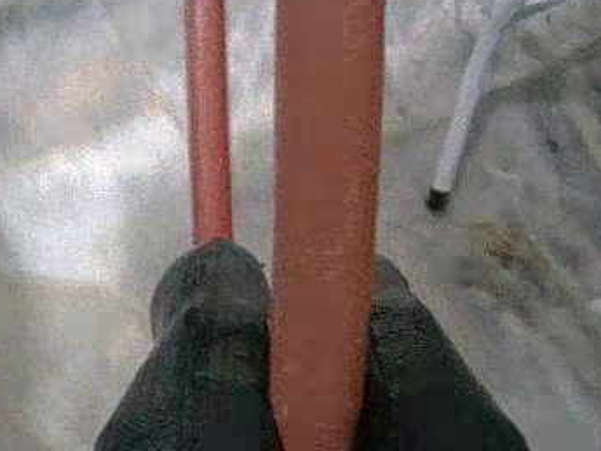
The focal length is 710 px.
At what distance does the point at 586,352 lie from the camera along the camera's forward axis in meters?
1.047

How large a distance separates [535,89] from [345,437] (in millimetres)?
1009

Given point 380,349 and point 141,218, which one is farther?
point 141,218

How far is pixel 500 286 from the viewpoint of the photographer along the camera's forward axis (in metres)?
0.983

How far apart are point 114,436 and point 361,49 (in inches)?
1.59

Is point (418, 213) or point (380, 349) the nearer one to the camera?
point (380, 349)

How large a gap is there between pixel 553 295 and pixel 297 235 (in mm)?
1024

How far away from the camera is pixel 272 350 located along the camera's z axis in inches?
2.54

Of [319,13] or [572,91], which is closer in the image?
[319,13]

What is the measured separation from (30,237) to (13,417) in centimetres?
19.0

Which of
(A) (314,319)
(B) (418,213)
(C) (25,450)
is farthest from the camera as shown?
(B) (418,213)

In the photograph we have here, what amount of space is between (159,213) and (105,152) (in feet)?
0.295

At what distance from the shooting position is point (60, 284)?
73.4 centimetres

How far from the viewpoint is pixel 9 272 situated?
0.712 metres

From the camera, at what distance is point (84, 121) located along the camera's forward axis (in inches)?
29.67

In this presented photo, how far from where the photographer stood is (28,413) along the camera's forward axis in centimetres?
71.5

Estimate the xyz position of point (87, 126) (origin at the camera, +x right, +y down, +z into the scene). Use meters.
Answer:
(-0.232, -0.108, 0.754)

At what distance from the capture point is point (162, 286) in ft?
0.297

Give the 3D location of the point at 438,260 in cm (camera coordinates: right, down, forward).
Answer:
(17.7, 4.7, 94.1)

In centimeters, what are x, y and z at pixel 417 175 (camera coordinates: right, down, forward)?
(14.8, -6.4, 92.7)

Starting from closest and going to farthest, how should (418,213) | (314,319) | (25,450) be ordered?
(314,319)
(25,450)
(418,213)

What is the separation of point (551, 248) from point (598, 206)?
0.101 m

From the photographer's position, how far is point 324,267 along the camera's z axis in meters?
0.062
